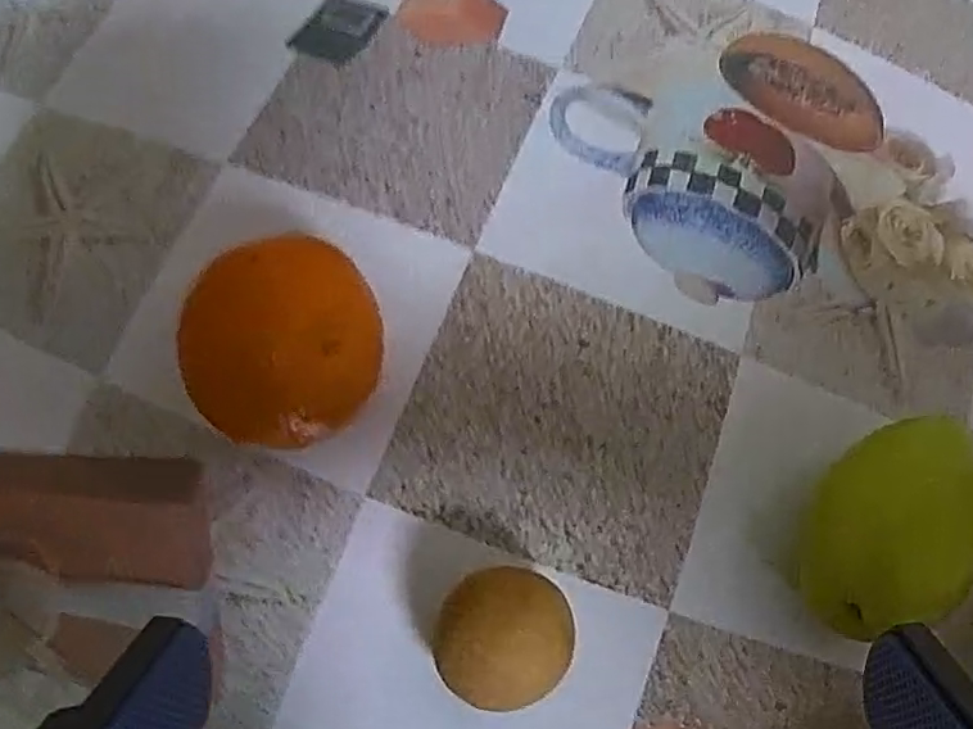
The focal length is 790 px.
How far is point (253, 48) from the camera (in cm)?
19.0
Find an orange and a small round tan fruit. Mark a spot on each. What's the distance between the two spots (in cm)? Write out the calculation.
Orange: at (277, 338), depth: about 13.0 cm
Small round tan fruit: at (506, 621), depth: about 13.2 cm
Gap in the image plane: about 6.2 cm
Depth gap = 13.2 - 13.0 = 0.2 cm
Total distance = sqrt(gap in the image plane^2 + depth gap^2) = sqrt(6.2^2 + 0.2^2) = 6.2 cm
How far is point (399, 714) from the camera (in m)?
0.142
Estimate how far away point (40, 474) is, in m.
0.146
